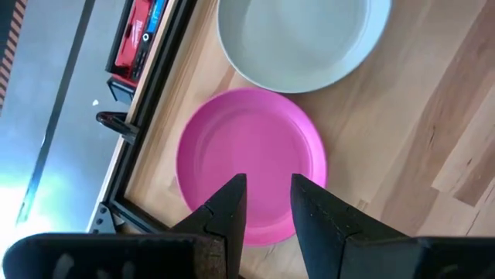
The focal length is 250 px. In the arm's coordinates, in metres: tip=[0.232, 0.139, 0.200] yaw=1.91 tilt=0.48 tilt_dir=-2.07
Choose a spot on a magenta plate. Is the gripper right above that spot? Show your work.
Magenta plate: at (250, 134)
Where the gripper would land: (313, 158)
Gap right in the image: about -0.082 m
Gap up in the image: about 0.030 m
Image right, in the arm's axes = (cos(yaw), sin(yaw)) = (cos(1.91), sin(1.91)) = (-0.333, 0.943)
Image up, in the arm's axes = (-sin(yaw), cos(yaw)) = (-0.943, -0.333)
Move = gap right * image right + gap up * image up = -0.082 * (-0.333, 0.943) + 0.030 * (-0.943, -0.333) = (-0.001, -0.087) m
Goal = tip + move = (0.232, 0.139) + (-0.001, -0.087) = (0.231, 0.052) m
Distance to move = sqrt((-0.001)^2 + (-0.087)^2) = 0.087 m
Lined up (within 0.02 m)? 0.087 >= 0.02, so no
